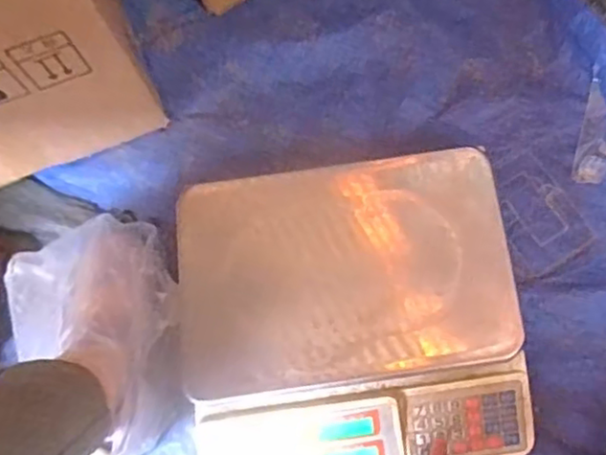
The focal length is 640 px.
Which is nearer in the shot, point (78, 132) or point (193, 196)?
point (193, 196)

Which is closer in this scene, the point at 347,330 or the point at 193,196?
the point at 347,330

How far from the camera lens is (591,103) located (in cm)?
72.2

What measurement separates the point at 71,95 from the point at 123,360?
0.922ft

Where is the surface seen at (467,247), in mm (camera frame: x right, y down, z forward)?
(165, 20, 621)

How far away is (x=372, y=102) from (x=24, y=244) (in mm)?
433

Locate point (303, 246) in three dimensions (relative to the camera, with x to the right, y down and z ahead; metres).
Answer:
(0.004, 0.019, 0.632)

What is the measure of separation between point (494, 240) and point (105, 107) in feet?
1.473

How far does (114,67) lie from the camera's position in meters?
0.717

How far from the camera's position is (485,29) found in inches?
30.45

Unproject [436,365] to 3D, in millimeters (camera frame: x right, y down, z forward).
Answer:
(125, 129, 584)

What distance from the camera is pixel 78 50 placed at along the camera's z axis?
0.682 m

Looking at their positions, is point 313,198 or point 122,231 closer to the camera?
point 313,198

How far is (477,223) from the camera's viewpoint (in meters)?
0.623

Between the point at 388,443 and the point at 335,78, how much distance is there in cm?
43.6

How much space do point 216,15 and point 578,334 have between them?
0.600 metres

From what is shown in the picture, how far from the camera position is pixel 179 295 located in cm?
66.5

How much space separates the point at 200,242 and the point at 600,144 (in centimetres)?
45.9

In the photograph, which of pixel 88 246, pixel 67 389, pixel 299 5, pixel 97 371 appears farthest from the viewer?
pixel 299 5

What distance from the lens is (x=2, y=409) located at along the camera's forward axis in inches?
20.46

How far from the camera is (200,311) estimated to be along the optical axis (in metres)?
0.650

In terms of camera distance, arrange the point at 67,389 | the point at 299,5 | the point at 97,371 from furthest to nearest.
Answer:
the point at 299,5 → the point at 97,371 → the point at 67,389

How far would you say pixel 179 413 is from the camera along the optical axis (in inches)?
27.42
